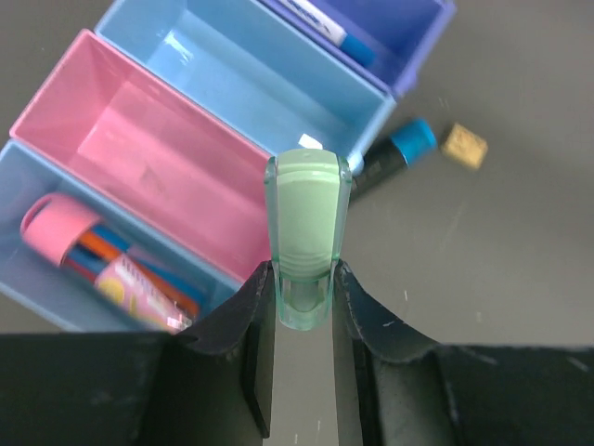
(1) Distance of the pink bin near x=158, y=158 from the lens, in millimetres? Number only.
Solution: 275
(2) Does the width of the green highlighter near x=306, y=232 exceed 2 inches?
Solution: No.
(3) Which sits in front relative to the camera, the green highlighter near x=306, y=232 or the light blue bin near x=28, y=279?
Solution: green highlighter
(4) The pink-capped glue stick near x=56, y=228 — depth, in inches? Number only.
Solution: 9.0
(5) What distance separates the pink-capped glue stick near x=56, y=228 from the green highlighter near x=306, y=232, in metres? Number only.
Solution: 0.191
